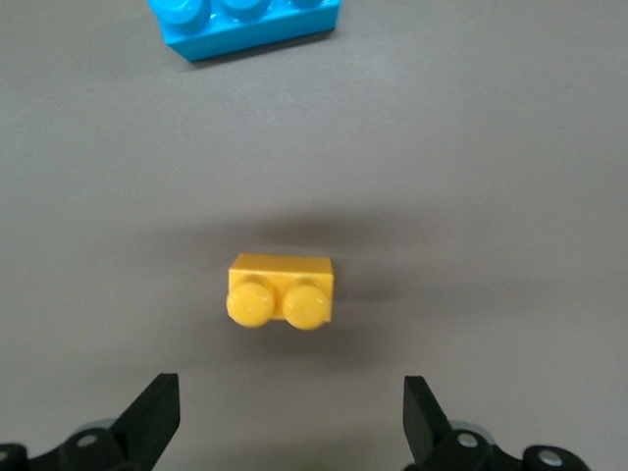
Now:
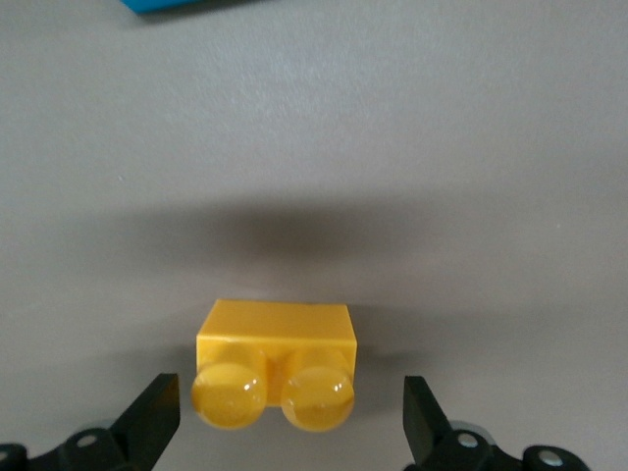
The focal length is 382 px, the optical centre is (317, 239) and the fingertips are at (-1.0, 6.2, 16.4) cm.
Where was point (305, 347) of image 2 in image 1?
[298, 278]
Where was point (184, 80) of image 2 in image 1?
[220, 104]
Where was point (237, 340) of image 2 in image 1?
[254, 273]
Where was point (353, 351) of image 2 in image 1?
[331, 281]
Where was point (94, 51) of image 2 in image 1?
[162, 86]
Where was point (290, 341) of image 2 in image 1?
[288, 274]
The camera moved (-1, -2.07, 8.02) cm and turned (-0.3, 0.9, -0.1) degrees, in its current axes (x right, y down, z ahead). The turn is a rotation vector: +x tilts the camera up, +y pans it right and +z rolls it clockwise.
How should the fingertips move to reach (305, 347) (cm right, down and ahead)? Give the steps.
In image 1: (298, 278)
Lens distortion: small
Corrected for the turn = (298, 278) rotated by (0.3, -0.9, 0.1) degrees = (292, 276)
Shift in y = 276 - 347 = -71 px
Pixels from centre = 276 - 239 = 37 px
Depth = (focal length * move down - pixels from centre * move ahead) / shift = (382 * (-2.07) - 37 * 8.02) / (-71) = (-790.74 - 296.74) / (-71) = -1087.48 / (-71) = 15.3 cm
Right of the camera = (x - centre x) * depth / focal length = (305 - 317) * 15.3 / 382 = -0.5 cm
Down from the camera = (y - centre y) * depth / focal length = (347 - 239) * 15.3 / 382 = 4.3 cm
Offset = (right, down, depth) - fingertips = (-0.5, 4.3, 15.3) - (-1.0, 6.2, 16.4) = (0.5, -1.9, -1.1) cm
Between the fingers? no
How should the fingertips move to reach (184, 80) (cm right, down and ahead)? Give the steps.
In image 1: (220, 104)
Lens distortion: small
Corrected for the turn = (220, 104) rotated by (0.3, -0.9, 0.1) degrees = (214, 101)
Shift in x = 214 - 184 = 30 px
Pixels from centre = 214 - 317 = -103 px
Depth = (focal length * move right - pixels from centre * move ahead) / shift = (382 * (-1) - (-103) * 8.02) / 30 = (-382 - (-826.06)) / 30 = 444.06 / 30 = 14.8 cm
Right of the camera = (x - centre x) * depth / focal length = (184 - 317) * 14.8 / 382 = -5.2 cm
Down from the camera = (y - centre y) * depth / focal length = (80 - 239) * 14.8 / 382 = -6.2 cm
Offset = (right, down, depth) - fingertips = (-5.2, -6.2, 14.8) - (-1.0, 6.2, 16.4) = (-4.2, -12.4, -1.6) cm
Between the fingers? no
